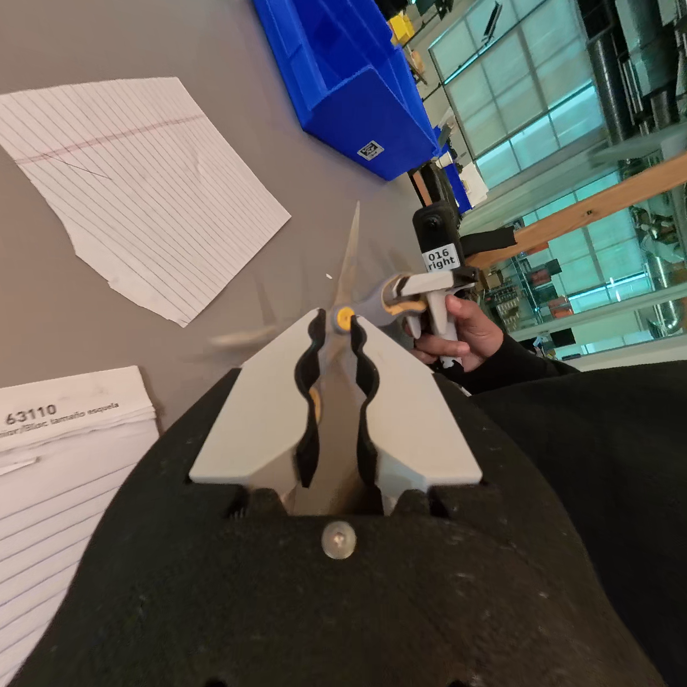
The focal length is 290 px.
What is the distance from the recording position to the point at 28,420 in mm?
109

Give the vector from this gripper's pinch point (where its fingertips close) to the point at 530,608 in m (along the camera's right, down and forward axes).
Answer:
(0.028, 0.054, -0.110)

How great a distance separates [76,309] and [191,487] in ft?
0.416

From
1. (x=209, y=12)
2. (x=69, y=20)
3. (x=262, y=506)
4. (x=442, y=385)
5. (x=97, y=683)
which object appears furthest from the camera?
(x=209, y=12)

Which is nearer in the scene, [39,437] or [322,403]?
[39,437]

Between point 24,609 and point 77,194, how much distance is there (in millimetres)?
177

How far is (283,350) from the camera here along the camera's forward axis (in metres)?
0.105

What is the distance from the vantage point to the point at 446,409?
0.081m

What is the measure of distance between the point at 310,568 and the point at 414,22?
6.153 metres

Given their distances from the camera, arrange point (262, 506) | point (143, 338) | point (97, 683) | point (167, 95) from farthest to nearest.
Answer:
point (167, 95) → point (143, 338) → point (262, 506) → point (97, 683)

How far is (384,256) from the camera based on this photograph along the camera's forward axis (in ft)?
1.445

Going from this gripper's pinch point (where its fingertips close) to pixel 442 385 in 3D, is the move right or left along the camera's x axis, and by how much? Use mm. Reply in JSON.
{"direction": "right", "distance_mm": 31}

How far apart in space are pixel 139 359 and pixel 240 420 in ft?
0.349

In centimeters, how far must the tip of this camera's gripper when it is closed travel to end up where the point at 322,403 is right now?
11.1

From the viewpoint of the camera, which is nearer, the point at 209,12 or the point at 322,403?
the point at 322,403

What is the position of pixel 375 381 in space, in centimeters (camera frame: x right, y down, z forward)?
(1.0, 1.2, 9.5)

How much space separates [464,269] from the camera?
0.275 m

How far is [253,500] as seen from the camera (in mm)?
59

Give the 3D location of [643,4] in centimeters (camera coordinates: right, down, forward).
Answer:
(335.2, -379.3, 322.4)

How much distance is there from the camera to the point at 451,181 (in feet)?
7.474

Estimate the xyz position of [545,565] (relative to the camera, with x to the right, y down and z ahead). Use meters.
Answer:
(0.035, 0.039, 0.050)

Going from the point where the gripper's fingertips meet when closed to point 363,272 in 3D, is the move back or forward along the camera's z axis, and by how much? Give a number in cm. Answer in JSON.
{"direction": "forward", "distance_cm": 21.9}

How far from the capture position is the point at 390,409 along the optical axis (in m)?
0.081

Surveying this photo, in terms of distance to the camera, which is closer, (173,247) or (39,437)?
(39,437)

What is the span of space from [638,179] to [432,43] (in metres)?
4.898

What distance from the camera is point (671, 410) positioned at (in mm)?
196

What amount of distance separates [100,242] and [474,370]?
358 mm
